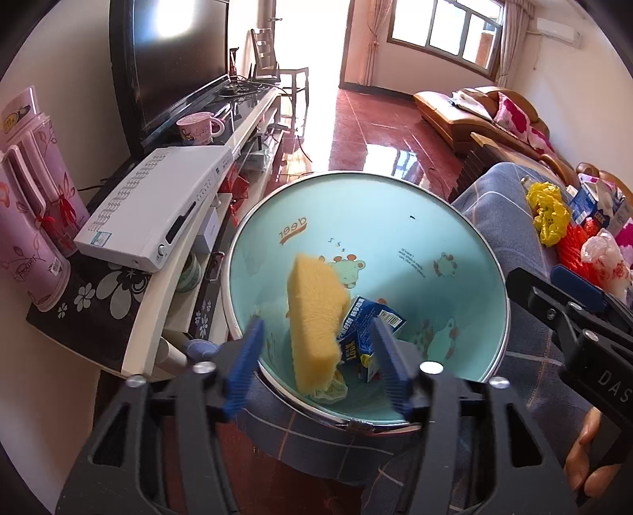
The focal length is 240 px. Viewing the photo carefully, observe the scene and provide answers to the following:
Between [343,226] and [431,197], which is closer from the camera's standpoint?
[431,197]

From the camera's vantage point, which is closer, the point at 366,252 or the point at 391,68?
the point at 366,252

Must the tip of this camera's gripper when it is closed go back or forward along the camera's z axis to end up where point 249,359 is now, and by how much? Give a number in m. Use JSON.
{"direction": "back", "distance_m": 0.045}

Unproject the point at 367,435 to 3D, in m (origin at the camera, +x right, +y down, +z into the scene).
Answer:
(0.025, 0.084, 0.094)

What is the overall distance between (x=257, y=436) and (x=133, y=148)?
664mm

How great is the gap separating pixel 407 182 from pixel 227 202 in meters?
0.575

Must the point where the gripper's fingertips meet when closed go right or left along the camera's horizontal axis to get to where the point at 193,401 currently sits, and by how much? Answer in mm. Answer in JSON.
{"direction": "left", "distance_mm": 35}

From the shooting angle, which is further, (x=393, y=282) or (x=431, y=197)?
(x=393, y=282)

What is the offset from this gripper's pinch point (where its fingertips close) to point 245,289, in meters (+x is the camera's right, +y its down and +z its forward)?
(-0.052, -0.014, 0.040)

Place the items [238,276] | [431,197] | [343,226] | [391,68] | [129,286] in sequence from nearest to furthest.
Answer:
[238,276] < [431,197] < [343,226] < [129,286] < [391,68]

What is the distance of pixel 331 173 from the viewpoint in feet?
0.718

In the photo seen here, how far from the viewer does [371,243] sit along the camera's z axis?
0.293 meters

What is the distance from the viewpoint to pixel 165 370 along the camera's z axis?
1.087 feet

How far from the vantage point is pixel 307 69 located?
5.833 ft

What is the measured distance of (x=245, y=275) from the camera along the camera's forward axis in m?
0.175

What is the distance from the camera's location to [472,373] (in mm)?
130

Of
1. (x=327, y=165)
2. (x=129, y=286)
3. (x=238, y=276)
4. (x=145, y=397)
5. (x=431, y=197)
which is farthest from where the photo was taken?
(x=327, y=165)

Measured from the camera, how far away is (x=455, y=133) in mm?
1573

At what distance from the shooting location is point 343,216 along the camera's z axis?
0.868ft

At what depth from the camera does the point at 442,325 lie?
0.231 meters

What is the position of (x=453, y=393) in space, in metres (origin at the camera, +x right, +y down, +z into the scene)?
(0.042, 0.040, 0.058)

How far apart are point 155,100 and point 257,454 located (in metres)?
1.018

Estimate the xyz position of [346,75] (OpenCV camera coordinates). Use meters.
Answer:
(0.407, -2.545, 2.646)

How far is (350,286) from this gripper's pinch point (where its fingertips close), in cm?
23.1

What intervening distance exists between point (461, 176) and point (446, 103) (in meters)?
1.187

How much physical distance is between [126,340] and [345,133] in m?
1.953

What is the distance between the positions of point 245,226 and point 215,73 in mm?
1024
